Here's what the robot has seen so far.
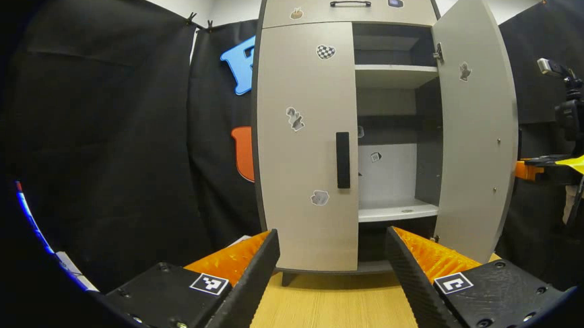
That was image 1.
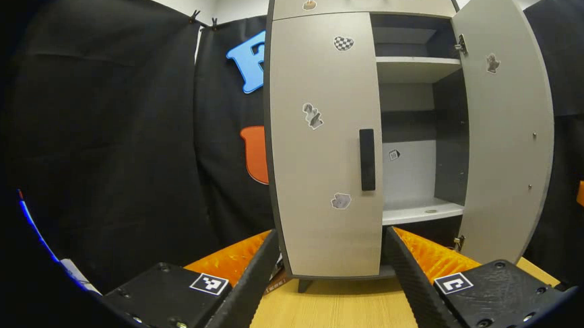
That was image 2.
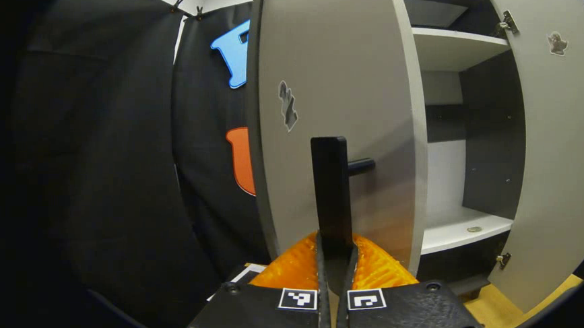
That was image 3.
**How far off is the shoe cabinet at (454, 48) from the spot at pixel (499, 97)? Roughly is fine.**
7 inches

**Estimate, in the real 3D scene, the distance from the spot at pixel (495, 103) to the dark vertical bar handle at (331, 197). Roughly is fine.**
19 inches

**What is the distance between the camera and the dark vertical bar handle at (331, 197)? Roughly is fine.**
5 inches

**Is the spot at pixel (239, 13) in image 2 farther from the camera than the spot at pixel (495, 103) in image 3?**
yes

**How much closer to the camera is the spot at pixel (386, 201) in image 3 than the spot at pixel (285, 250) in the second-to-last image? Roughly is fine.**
16 inches

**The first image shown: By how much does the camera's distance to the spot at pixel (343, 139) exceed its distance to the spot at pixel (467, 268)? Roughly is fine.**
15 inches

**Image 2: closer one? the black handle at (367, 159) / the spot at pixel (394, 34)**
the black handle at (367, 159)

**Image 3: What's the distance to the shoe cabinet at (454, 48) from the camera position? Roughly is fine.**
11 inches

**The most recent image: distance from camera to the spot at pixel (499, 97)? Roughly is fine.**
11 inches

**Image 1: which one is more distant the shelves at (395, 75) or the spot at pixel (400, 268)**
the shelves at (395, 75)

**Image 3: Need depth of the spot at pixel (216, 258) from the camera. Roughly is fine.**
38 inches

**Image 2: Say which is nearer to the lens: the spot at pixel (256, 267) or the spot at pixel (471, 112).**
the spot at pixel (256, 267)

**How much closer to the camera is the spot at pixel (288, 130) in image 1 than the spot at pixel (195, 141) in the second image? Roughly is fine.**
22 inches

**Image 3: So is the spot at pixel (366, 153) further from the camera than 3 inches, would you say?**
yes

